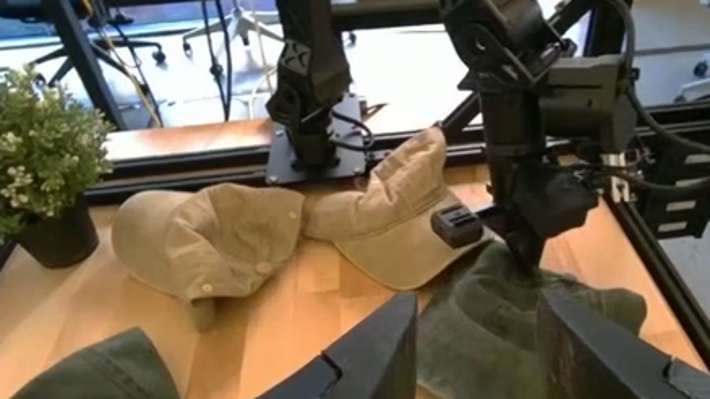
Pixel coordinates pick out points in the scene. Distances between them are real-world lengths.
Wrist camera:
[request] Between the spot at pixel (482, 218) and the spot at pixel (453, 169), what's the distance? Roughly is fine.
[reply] 20 centimeters
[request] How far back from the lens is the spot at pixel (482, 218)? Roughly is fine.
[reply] 51 centimeters
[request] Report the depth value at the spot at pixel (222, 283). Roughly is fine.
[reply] 53 centimeters
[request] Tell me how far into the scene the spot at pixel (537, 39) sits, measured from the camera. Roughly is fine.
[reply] 43 centimeters
